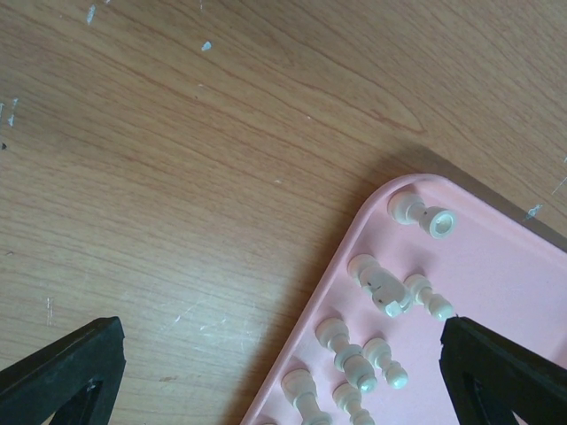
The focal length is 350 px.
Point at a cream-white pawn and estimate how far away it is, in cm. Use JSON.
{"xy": [331, 334], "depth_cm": 17.9}
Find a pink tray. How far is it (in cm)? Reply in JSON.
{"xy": [500, 274], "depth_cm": 21.4}
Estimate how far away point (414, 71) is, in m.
0.160
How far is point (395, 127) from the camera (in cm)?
16.6
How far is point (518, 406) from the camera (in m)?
0.065
